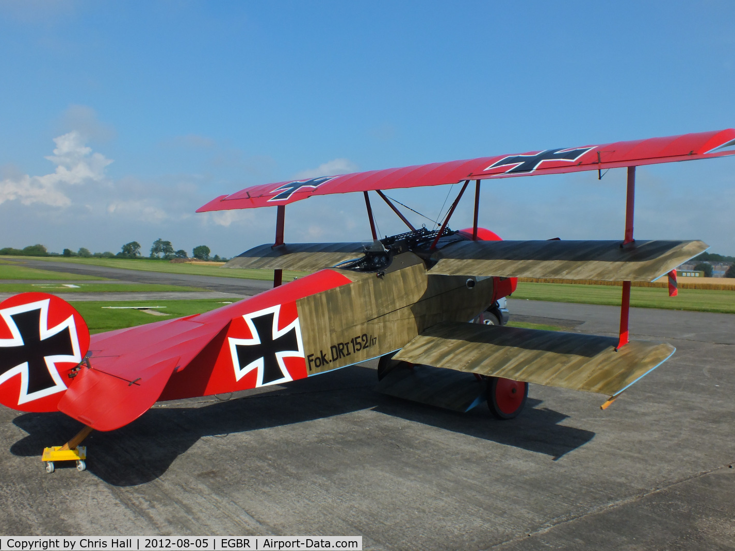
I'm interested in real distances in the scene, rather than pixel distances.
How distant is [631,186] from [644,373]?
253 cm

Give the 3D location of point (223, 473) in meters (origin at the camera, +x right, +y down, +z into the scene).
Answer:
(-1.53, 2.11, 5.76)

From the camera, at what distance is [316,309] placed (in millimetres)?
7358

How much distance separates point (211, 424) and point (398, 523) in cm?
369

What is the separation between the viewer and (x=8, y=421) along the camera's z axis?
7208 millimetres

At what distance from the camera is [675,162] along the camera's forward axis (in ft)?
20.0

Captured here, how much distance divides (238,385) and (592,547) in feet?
13.2

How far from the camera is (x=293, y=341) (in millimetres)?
7062

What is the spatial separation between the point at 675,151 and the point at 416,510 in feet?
16.0

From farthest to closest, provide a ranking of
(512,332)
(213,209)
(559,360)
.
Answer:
(213,209) → (512,332) → (559,360)

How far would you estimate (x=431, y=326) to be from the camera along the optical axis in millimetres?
8843

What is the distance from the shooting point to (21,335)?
17.0 feet

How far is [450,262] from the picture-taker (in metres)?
8.43

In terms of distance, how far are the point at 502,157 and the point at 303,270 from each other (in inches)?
180

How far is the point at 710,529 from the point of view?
4898 mm

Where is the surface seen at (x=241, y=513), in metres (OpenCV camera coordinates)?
(-1.13, 2.13, 4.86)

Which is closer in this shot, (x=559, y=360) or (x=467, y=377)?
(x=559, y=360)

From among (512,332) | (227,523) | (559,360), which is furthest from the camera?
(512,332)

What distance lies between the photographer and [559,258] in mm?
7639

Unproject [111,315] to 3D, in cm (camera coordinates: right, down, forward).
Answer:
(-828, 130, 1753)

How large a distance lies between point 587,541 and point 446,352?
339 cm

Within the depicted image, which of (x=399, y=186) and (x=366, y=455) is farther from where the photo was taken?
(x=399, y=186)

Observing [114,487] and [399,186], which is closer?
[114,487]
